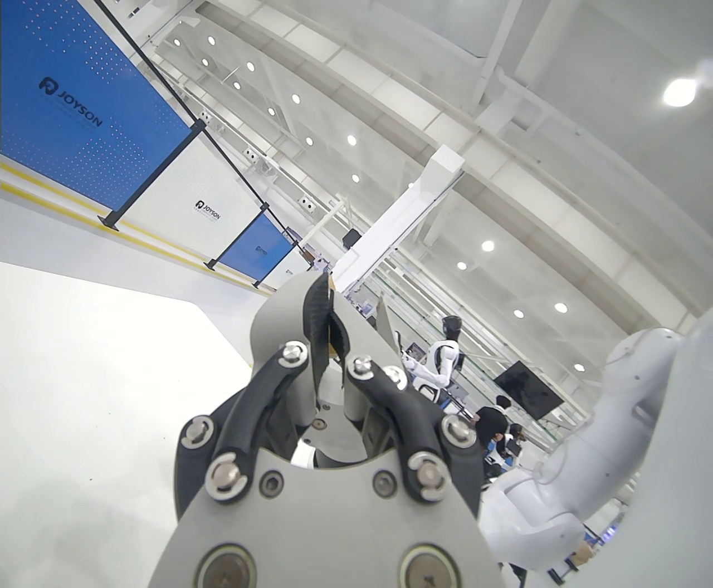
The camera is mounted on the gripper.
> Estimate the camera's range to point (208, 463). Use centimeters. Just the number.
7.4
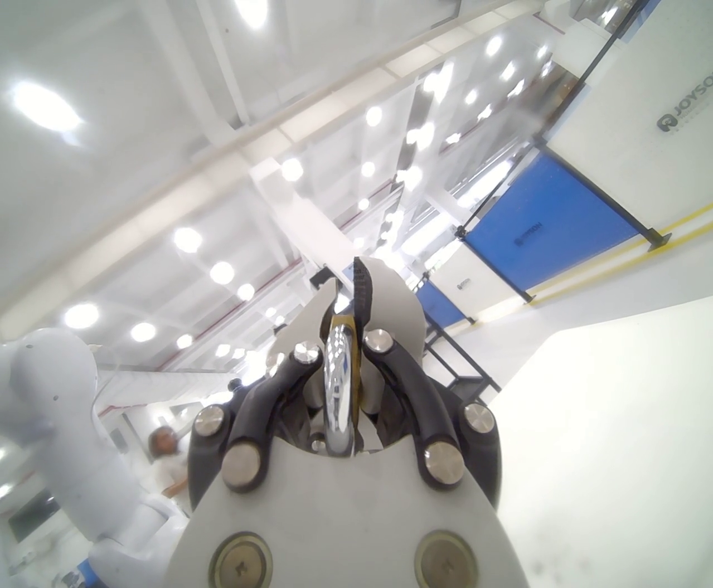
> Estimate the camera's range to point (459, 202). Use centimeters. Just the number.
502.3
